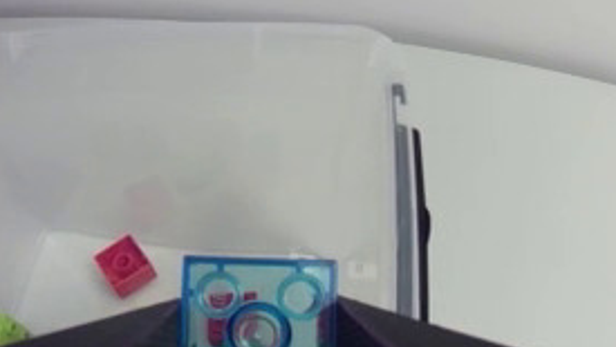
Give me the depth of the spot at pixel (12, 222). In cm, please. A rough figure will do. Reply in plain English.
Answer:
Seen from the camera, the spot at pixel (12, 222) lies at a depth of 33 cm.
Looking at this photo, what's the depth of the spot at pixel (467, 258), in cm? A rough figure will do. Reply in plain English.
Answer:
Looking through the camera, the spot at pixel (467, 258) is about 36 cm away.
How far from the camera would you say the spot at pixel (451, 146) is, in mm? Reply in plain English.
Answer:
The z-distance from the camera to the spot at pixel (451, 146) is 424 mm.
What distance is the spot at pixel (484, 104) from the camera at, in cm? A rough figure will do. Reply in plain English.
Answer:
In camera coordinates, the spot at pixel (484, 104) has a depth of 46 cm.
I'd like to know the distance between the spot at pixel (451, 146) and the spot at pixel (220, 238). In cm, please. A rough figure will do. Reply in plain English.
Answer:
In the real scene, the spot at pixel (451, 146) and the spot at pixel (220, 238) are separated by 21 cm, point to point.
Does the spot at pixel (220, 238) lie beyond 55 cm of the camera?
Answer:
nope
